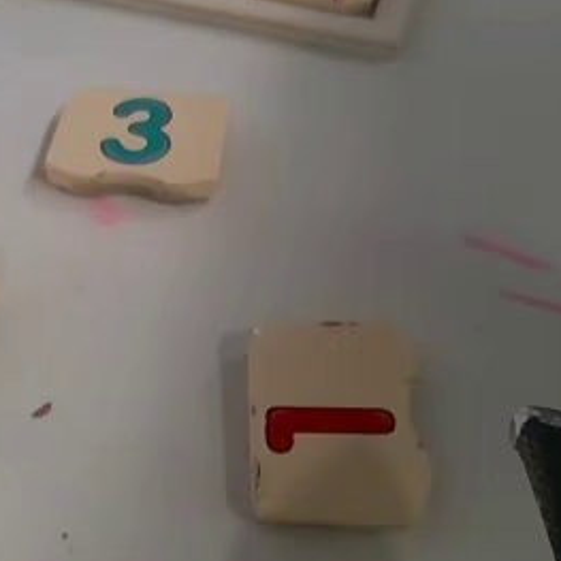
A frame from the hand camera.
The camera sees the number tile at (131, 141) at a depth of 6.9 inches.
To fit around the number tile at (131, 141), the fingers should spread 1.4 inches.
